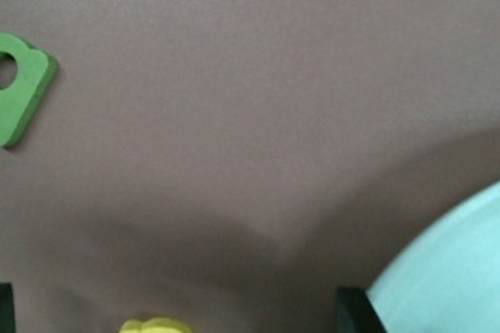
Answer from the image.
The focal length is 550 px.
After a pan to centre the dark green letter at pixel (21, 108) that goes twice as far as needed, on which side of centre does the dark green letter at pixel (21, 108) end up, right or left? right
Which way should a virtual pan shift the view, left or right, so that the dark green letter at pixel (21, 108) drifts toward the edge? right
